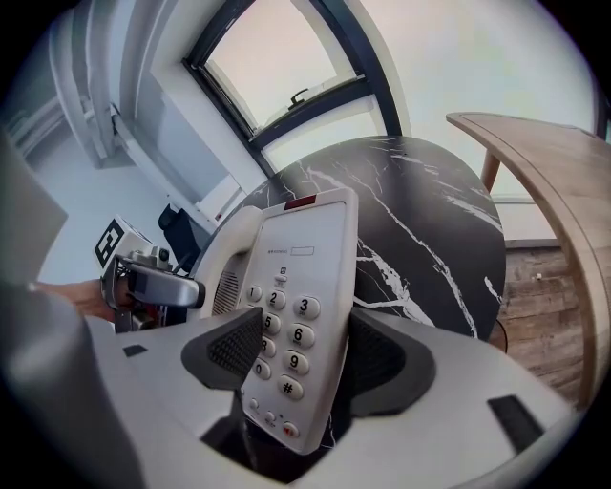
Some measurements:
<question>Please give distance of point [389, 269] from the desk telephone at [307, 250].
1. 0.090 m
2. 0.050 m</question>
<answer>1</answer>
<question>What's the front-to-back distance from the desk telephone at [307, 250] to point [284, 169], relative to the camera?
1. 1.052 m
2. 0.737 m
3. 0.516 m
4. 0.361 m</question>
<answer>3</answer>
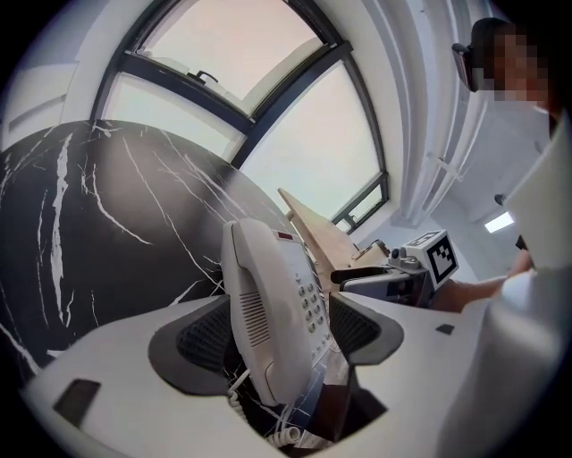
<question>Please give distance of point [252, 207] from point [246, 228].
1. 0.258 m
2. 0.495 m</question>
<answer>1</answer>
